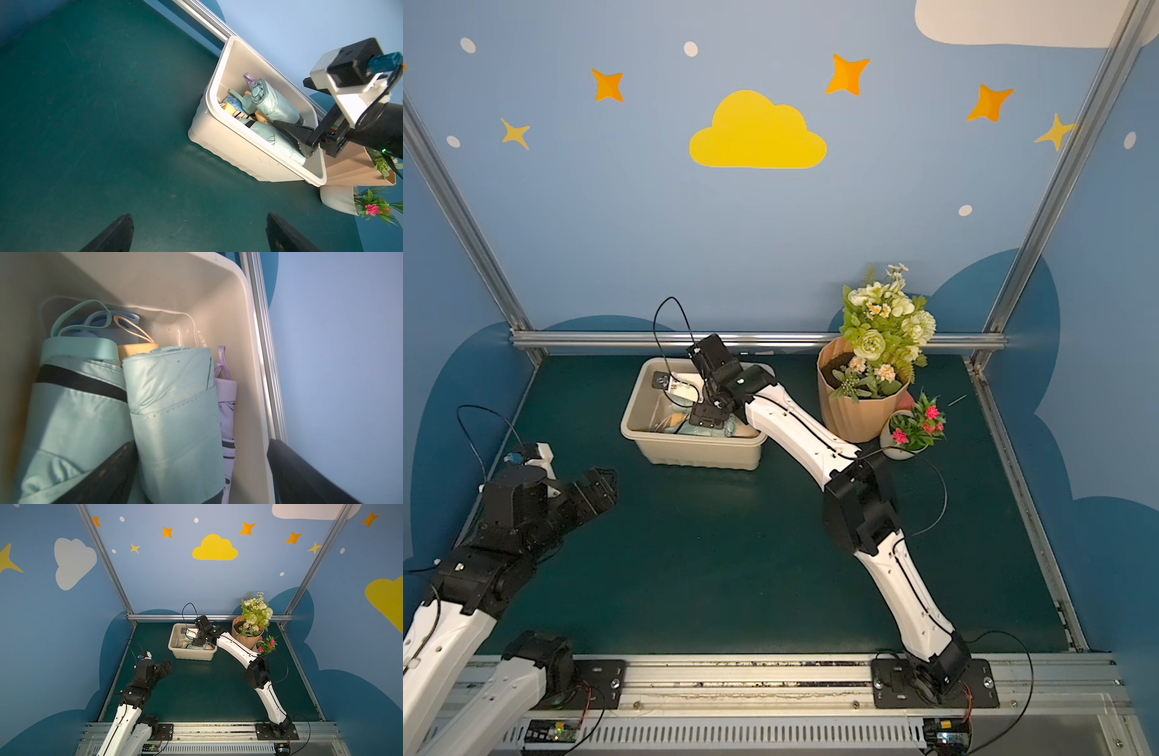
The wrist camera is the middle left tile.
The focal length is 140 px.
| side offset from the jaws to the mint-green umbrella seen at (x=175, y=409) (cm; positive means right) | -1.7 |
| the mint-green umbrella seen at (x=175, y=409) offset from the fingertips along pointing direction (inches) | 0.2 |
